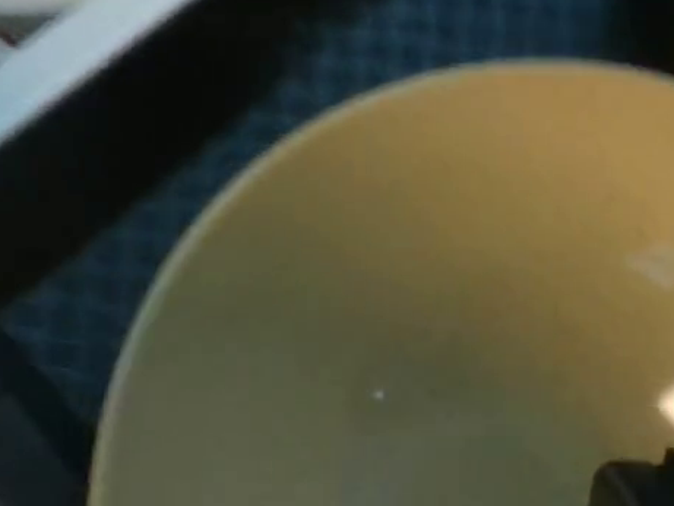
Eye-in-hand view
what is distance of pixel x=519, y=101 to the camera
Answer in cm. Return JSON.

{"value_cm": 33.4}

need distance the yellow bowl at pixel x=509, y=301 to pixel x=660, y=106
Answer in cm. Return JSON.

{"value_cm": 6.7}

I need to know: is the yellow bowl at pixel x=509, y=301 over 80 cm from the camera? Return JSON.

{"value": false}

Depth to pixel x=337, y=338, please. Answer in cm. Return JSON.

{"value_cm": 34.9}

